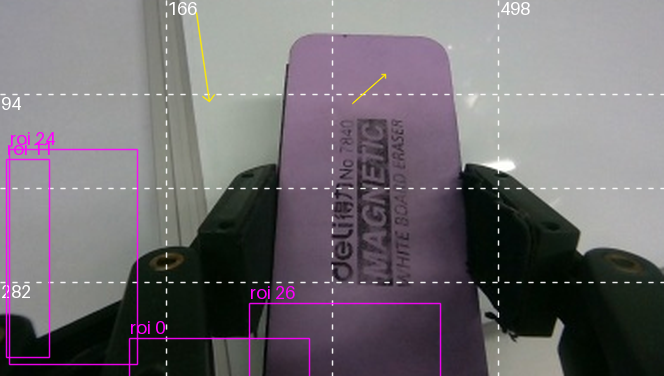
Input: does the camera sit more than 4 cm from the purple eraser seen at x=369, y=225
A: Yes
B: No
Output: A
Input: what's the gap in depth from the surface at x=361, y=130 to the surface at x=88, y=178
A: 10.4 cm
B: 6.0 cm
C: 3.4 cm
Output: B
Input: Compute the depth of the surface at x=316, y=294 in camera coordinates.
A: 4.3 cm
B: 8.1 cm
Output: B
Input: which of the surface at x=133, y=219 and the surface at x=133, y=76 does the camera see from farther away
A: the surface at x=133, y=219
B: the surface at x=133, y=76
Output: B
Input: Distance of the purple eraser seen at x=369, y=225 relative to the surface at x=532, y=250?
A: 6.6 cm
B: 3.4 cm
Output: B
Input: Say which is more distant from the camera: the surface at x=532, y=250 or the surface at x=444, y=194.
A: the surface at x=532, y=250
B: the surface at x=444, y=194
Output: B
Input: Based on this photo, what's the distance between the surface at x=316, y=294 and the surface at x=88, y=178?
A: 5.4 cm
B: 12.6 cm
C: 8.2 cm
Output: B
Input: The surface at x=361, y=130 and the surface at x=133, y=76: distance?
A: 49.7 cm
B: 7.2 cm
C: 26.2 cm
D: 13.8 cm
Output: D
